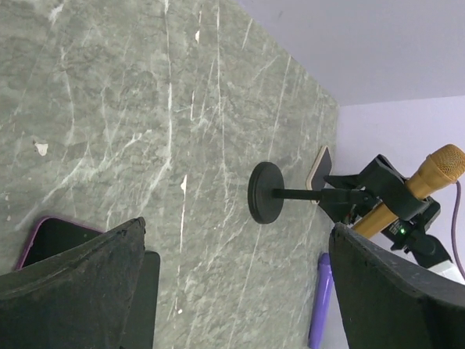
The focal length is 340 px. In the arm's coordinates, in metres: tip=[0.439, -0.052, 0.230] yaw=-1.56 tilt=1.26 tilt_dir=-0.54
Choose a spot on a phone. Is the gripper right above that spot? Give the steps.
Phone: at (59, 234)
Where the gripper would land: (9, 214)
Gap right in the image ≈ 0.034 m
Gap up in the image ≈ -0.016 m
Image right, in the arm's axes = (cos(yaw), sin(yaw)) = (cos(-1.56), sin(-1.56)) = (0.011, -1.000)
Image up, in the arm's axes = (-sin(yaw), cos(yaw)) = (1.000, 0.011)
Move = gap right × image right + gap up × image up = 0.034 × (0.011, -1.000) + (-0.016) × (1.000, 0.011) = (-0.016, -0.034) m
Goal = tip + move = (0.439, -0.052) + (-0.016, -0.034) = (0.423, -0.086) m
Distance to move = √((-0.016)² + (-0.034)²) = 0.038 m
Lined up (within 0.02 m)? 0.038 ≥ 0.02, so no
